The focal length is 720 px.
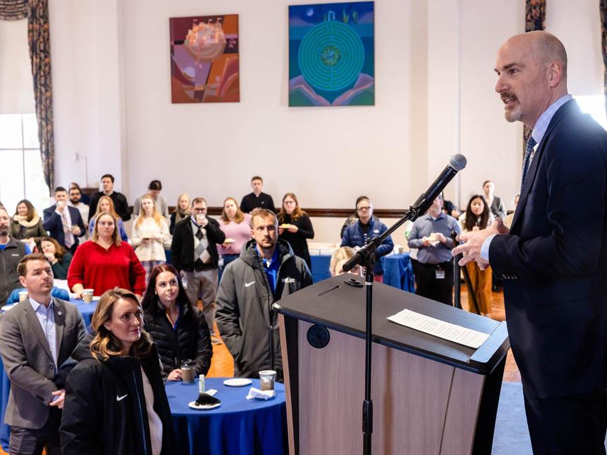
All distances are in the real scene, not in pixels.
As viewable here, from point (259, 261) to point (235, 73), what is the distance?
812cm

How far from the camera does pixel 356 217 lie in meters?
8.39

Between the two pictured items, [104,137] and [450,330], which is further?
[104,137]

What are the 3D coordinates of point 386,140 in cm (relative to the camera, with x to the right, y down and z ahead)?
(131, -137, 1130)

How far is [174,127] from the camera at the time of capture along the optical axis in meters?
12.2

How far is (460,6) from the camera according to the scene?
10.9 meters

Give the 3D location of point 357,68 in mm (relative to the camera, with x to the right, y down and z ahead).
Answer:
(847, -2489, 11284)

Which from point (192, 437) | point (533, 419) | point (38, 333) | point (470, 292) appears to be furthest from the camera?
point (470, 292)

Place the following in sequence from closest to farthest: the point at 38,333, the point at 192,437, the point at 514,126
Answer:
1. the point at 192,437
2. the point at 38,333
3. the point at 514,126

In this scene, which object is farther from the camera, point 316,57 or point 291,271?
point 316,57

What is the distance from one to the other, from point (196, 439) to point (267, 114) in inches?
350

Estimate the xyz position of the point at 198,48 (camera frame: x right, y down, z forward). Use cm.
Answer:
(-172, -295, 1194)

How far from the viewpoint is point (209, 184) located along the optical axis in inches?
477

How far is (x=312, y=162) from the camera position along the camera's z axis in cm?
1165

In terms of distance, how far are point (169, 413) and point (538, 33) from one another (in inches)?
90.4

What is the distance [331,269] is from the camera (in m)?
5.14

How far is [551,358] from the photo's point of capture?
5.40 ft

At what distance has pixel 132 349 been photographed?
10.7 ft

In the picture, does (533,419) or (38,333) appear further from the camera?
(38,333)

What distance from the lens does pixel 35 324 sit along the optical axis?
13.0 ft

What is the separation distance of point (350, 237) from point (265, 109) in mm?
4421

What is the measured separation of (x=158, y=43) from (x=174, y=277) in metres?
8.74

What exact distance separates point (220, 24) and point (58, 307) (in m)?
8.58
